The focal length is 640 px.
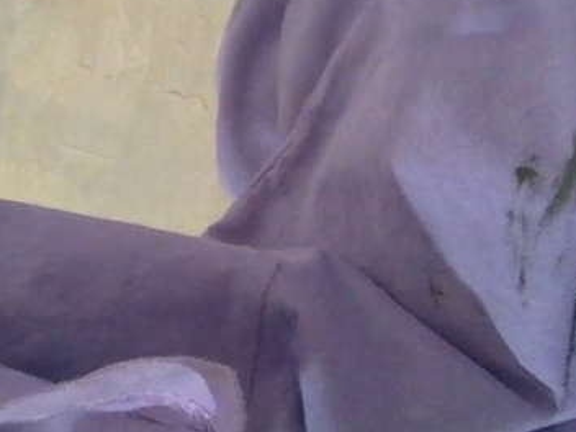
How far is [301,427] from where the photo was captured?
139 mm

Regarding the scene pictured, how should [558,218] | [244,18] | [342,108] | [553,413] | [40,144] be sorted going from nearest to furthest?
[558,218], [553,413], [342,108], [244,18], [40,144]

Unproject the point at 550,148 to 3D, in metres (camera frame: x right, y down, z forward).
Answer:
(0.047, -0.012, 0.124)

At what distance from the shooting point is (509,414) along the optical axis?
0.142m

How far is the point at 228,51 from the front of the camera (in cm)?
25.6

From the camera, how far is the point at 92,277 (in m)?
0.139

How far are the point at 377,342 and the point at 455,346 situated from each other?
0.065ft

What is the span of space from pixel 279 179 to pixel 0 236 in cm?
9.0

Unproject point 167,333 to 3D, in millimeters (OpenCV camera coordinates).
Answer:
(-27, 26, 141)

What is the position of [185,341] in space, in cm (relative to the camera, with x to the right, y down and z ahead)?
(-2.3, 2.8, 14.2)

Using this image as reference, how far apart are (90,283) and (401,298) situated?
0.074 metres

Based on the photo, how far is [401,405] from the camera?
0.463ft

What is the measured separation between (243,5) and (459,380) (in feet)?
0.578

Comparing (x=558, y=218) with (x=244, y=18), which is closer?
(x=558, y=218)

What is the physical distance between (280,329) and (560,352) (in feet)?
0.191

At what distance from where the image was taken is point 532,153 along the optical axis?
12.6 cm

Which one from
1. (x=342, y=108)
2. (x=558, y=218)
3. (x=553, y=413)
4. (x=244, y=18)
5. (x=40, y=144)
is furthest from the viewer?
(x=40, y=144)

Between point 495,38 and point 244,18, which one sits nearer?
point 495,38

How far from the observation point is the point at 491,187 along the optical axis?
0.133 m

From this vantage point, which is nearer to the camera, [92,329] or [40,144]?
[92,329]

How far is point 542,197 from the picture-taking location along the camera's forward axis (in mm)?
125

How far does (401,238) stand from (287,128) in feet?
0.227

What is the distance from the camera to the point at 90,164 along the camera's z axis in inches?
15.20
